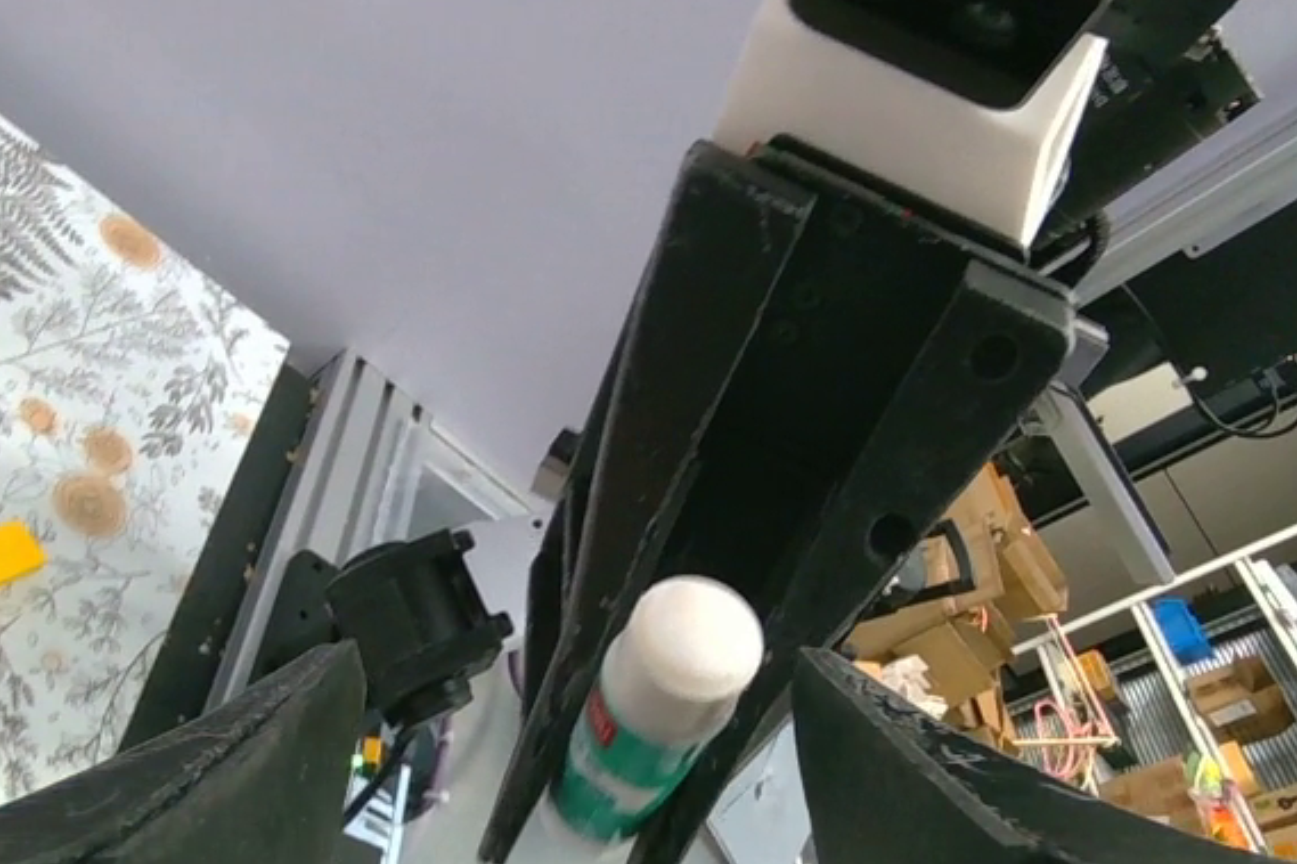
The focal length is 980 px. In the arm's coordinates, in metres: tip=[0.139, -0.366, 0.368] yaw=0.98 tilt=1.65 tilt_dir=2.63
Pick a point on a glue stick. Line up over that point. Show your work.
Glue stick: pixel (684, 650)
Where the gripper would land: (571, 669)
Offset right in the picture ≈ -0.005 m (measured in the arm's xy plane; from this camera angle, the point appears right of the landing spot)
Offset up in the picture ≈ -0.014 m
Picture right, in the arm's axes = (cos(yaw), sin(yaw)) = (cos(0.98), sin(0.98)) = (0.557, 0.830)
Picture up, in the arm's axes = (-sin(yaw), cos(yaw)) = (-0.830, 0.557)
Move = offset right · picture right + offset up · picture up = -0.005 · (0.557, 0.830) + (-0.014) · (-0.830, 0.557) = (0.009, -0.012) m
New position = tip + move = (0.139, -0.366) + (0.009, -0.012) = (0.148, -0.378) m
Length of the move = √(0.009² + (-0.012)²) = 0.015 m
Already lined up (within 0.02 m)? 0.015 < 0.02, so yes
